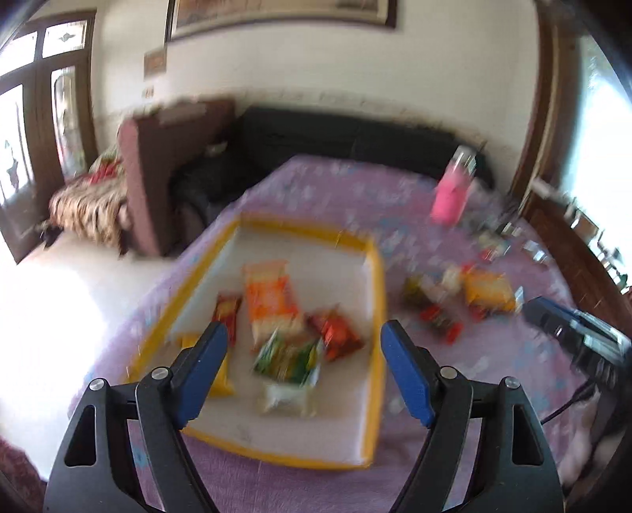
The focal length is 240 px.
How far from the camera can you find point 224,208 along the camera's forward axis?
48.22 inches

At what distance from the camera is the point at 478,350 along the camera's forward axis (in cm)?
26.2

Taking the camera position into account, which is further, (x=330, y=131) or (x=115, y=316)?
(x=330, y=131)

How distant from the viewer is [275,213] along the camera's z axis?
1.519ft

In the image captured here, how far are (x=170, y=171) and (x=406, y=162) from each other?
146.8 centimetres

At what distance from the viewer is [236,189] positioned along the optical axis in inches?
54.93

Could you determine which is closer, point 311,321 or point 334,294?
point 311,321

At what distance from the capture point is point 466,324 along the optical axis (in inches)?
11.69

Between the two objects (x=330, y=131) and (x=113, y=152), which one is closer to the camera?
(x=330, y=131)

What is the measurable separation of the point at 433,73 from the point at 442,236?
1570 mm

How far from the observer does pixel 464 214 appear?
559 mm

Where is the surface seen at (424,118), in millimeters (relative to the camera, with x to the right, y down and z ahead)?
(874, -1019, 1396)

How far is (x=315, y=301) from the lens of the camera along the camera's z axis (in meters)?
0.31

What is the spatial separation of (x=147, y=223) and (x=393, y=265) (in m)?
1.37

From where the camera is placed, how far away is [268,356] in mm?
224

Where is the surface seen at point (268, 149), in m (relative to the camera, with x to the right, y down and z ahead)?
(-0.242, -0.745, 1.534)

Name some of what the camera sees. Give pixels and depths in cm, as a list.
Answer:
- green packet (286, 357): 22.5 cm
- red packet (336, 336): 24.2 cm
- orange cracker pack (271, 300): 28.4 cm
- brown armchair (158, 158): 107.5 cm
- pink bottle (452, 195): 48.2 cm
- yellow packet (488, 292): 30.9 cm

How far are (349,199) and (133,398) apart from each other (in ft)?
1.85
